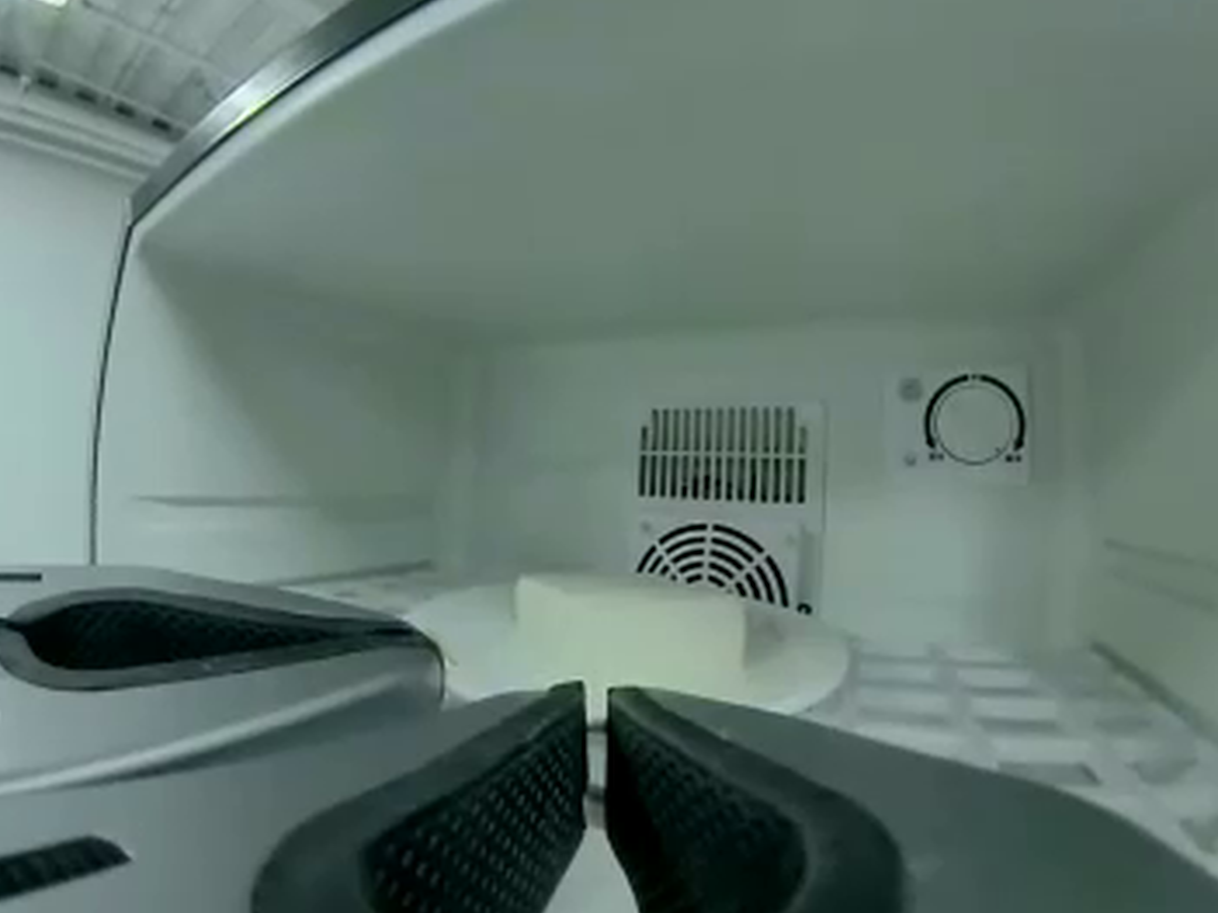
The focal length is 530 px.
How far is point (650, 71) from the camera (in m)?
0.106
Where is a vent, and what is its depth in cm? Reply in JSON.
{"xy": [702, 553], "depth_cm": 28.2}
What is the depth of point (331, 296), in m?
0.259
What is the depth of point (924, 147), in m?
0.114
